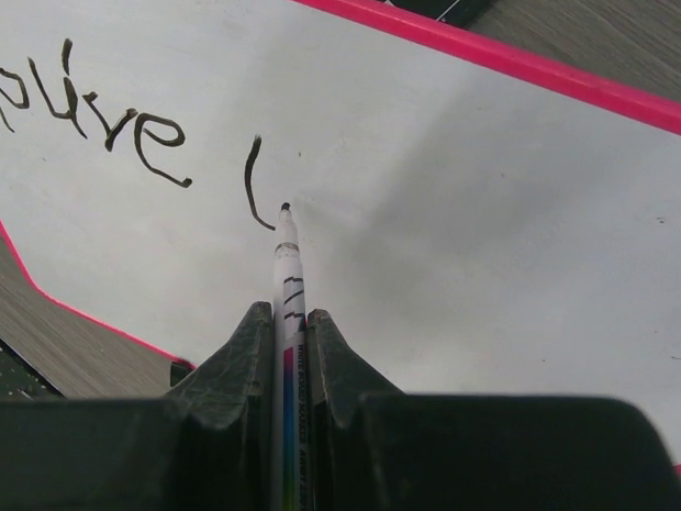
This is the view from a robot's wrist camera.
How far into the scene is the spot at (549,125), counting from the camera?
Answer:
5.6in
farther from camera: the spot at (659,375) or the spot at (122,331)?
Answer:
The spot at (122,331)
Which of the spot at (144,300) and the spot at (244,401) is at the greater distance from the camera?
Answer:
The spot at (144,300)
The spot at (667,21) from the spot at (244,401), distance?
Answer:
16.1in
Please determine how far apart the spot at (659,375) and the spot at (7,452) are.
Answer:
9.1in
